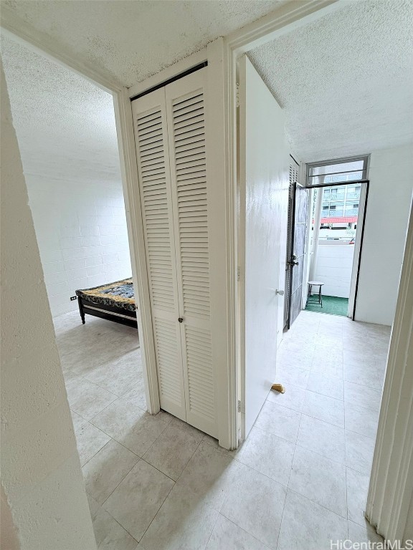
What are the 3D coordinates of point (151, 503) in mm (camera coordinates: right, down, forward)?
(-298, 1242, 1182)

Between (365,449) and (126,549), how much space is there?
148cm

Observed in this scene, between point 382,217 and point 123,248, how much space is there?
15.3ft

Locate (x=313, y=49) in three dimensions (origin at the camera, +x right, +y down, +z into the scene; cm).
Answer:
(56, -117, 113)

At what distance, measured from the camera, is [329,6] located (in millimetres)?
837

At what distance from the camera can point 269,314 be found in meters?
1.73

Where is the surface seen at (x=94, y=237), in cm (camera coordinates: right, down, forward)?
(-224, -75, 434)

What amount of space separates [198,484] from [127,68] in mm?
2360

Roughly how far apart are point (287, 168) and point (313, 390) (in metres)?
2.20

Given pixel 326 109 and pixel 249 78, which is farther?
pixel 326 109

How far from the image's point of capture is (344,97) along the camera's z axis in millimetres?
1591

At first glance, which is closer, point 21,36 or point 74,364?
point 21,36

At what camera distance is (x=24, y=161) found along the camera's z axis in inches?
120

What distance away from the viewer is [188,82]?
1126mm

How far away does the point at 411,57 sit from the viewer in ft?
3.98

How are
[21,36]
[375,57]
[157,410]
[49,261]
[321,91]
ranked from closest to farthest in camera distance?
1. [21,36]
2. [375,57]
3. [321,91]
4. [157,410]
5. [49,261]

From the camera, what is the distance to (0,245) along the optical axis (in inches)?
20.2

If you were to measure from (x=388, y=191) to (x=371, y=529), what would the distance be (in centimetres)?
337

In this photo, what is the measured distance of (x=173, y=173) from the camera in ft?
4.16

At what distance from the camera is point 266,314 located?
165cm

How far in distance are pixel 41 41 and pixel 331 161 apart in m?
3.42

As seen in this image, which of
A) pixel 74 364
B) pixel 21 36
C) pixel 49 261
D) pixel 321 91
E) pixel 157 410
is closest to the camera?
pixel 21 36
